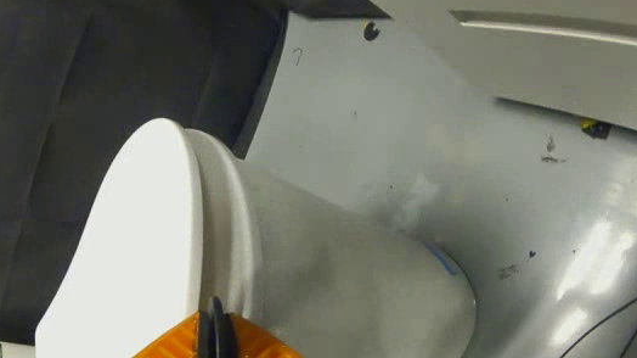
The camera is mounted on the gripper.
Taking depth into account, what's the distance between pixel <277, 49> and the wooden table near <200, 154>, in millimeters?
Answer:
wooden table not visible
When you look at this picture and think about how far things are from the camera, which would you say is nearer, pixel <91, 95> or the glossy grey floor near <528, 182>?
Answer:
the glossy grey floor near <528, 182>
